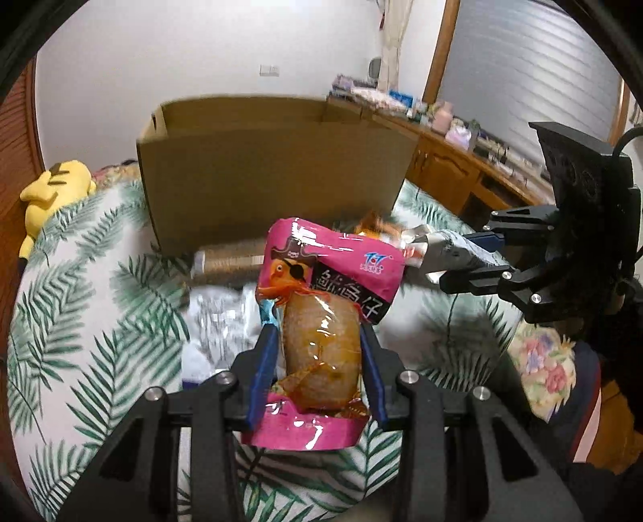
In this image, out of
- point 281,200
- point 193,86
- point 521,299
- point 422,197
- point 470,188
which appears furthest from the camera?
point 193,86

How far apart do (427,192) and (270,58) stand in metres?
1.590

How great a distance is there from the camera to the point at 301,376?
9.0cm

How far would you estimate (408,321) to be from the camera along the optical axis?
0.708 ft

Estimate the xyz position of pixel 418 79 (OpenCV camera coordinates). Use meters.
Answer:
(0.813, -1.536, 1.471)

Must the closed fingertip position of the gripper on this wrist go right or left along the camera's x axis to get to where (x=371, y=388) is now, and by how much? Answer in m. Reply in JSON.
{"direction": "right", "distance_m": 0.020}

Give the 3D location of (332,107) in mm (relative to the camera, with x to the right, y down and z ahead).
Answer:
(23, -291, 385)

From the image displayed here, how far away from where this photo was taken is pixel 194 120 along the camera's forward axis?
0.304 metres

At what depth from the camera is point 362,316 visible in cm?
12.4

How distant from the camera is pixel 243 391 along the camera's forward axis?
0.073m

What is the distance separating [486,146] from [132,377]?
6.280 feet

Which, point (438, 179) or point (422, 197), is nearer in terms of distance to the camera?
point (422, 197)

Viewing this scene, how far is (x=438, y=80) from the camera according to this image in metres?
1.370

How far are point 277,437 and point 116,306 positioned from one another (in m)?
0.187

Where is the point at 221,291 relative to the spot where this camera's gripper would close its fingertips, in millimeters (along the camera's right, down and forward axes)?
(-76, -16, 50)

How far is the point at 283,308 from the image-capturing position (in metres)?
0.116

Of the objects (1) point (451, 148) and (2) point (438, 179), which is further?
(2) point (438, 179)

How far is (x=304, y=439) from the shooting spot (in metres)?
0.079

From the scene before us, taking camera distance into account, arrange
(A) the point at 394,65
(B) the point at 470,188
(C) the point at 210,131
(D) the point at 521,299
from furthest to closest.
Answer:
(A) the point at 394,65
(B) the point at 470,188
(C) the point at 210,131
(D) the point at 521,299

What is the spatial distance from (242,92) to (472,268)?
6.797ft

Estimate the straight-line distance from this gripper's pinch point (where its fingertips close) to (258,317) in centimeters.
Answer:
6.4

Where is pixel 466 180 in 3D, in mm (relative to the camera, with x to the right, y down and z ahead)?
(828, -486, 1158)

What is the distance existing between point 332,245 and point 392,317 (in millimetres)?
124

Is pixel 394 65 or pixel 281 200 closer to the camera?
pixel 281 200

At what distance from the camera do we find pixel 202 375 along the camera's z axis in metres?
0.137

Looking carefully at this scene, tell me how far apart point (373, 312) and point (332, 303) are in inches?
1.16

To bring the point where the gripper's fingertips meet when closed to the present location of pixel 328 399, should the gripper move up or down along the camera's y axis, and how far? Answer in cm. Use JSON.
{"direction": "down", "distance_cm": 1.9}
